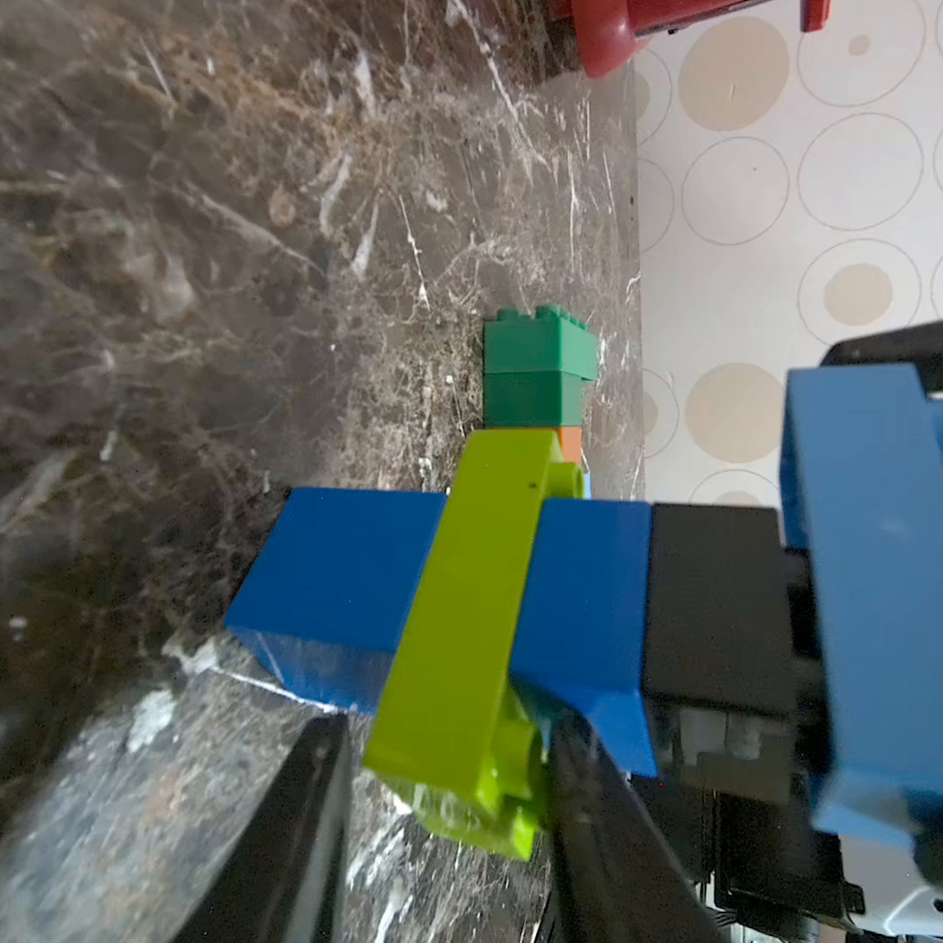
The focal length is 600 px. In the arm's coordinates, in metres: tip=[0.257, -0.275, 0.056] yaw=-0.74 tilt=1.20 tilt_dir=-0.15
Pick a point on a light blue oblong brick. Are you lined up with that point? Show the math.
Light blue oblong brick: at (894, 597)
Spot straight below the gripper: (443, 747)
Error right in the picture ≈ 0.010 m
Error up in the picture ≈ 0.026 m
Picture right, in the arm's axes = (cos(yaw), sin(yaw)) = (cos(-0.74), sin(-0.74)) = (0.738, -0.674)
Picture up, in the arm's axes = (-sin(yaw), cos(yaw)) = (0.674, 0.738)
Move = error right · picture right + error up · picture up = 0.010 · (0.738, -0.674) + 0.026 · (0.674, 0.738) = (0.025, 0.012) m
Target = tip + move = (0.257, -0.275) + (0.025, 0.012) = (0.282, -0.263) m
Distance to move = √(0.025² + 0.012²) = 0.028 m
Lined up (within 0.02 m)? 0.028 ≥ 0.02, so no
